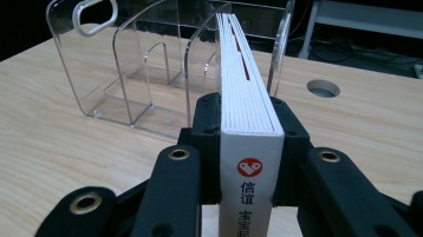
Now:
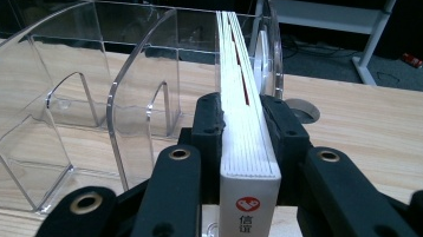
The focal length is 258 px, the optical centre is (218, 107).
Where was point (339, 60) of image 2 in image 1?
[398, 67]
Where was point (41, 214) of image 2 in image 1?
[134, 127]
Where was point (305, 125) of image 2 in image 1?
[323, 98]
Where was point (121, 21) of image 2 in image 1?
[192, 11]
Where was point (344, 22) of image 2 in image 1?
[406, 27]
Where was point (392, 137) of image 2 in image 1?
[399, 114]
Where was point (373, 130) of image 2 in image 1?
[383, 107]
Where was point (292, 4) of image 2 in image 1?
[349, 7]
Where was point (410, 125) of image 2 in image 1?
[420, 108]
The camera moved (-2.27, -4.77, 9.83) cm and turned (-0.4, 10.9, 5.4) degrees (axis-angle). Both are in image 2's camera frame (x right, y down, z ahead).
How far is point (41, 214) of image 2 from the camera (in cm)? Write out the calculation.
Same point in image 1: (134, 127)
Lens distortion: small
Corrected for the turn = (134, 127) rotated by (0.4, -10.9, -5.4) degrees = (78, 138)
Parallax in y = 138 - 214 = -76 px
Pixels from centre = 138 - 107 = 31 px
Depth = (focal length * move down - pixels from centre * move ahead) / parallax = (258 * (-4.77) - 31 * 9.83) / (-76) = (-1230.66 - 304.73) / (-76) = -1535.39 / (-76) = 20.2 cm
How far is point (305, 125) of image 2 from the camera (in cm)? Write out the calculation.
Same point in image 1: (323, 98)
Lens distortion: small
Corrected for the turn = (323, 98) rotated by (0.4, -10.9, -5.4) degrees = (268, 90)
Parallax in x = 268 - 305 = -37 px
Pixels from centre = 268 - 218 = 50 px
Depth = (focal length * move right - pixels from centre * move ahead) / parallax = (258 * (-2.27) - 50 * 9.83) / (-37) = (-585.66 - 491.5) / (-37) = -1077.16 / (-37) = 29.1 cm
